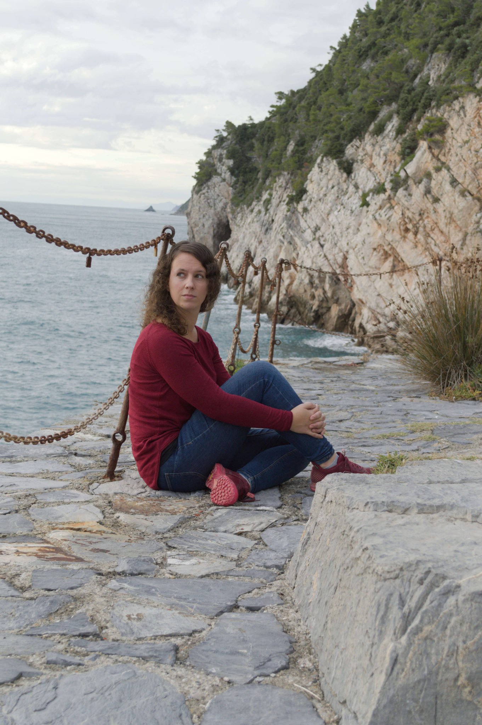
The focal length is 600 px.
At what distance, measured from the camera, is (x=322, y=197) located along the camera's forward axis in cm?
2620

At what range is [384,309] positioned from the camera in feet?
65.8

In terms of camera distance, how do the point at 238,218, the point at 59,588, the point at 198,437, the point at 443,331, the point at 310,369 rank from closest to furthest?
the point at 59,588
the point at 198,437
the point at 443,331
the point at 310,369
the point at 238,218

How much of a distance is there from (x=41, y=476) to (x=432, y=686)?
10.1ft

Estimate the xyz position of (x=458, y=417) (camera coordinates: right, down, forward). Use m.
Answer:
(1.97, 0.50, 5.44)

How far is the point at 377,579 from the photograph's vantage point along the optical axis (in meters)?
1.38

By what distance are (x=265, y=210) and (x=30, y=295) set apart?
14.8 m

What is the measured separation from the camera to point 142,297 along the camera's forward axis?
154 inches

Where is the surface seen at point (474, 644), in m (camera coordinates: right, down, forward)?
(0.49, 0.59, 1.25)

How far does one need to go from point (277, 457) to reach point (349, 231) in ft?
68.3

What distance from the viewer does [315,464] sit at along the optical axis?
3223mm

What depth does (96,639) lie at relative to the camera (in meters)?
1.73

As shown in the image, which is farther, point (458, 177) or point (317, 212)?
point (317, 212)

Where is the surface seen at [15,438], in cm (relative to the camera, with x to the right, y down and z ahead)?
(-128, 43, 340)

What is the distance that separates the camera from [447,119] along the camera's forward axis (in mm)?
17219

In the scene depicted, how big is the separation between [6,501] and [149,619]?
5.29 feet

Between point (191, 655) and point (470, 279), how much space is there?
5.65m

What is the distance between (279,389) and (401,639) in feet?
6.49

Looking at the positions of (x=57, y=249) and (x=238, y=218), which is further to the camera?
(x=57, y=249)

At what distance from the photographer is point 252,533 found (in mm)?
2770

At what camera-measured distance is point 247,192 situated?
43.9m

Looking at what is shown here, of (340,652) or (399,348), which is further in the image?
(399,348)

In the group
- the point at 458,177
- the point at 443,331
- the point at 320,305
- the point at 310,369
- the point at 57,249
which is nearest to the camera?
the point at 443,331
